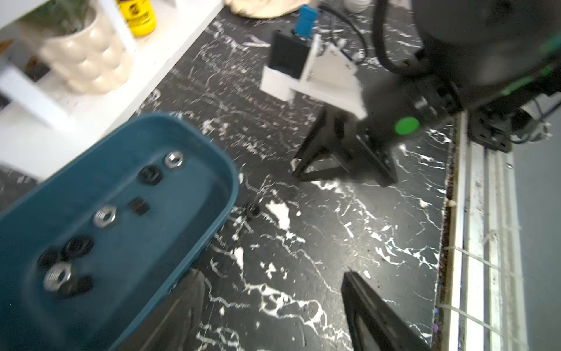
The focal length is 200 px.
1. If the gripper visits the large silver nut at pixel 174,157 and then comes home, is the outward part of the trip rightward as seen from the wrist camera?
no
2. If x runs from the photo's left edge rightward, is the black nut at pixel 79,246's x minus the large silver nut at pixel 174,157's x negative?
yes
3. Is a rightward sweep from the image centre the one that risks meeting the black nut at pixel 79,246?
no
4. Treating the image as a 2D array with row 0 at the bottom, is the large silver nut at pixel 174,157 in a higher-numbered row than the black nut at pixel 79,246?
yes
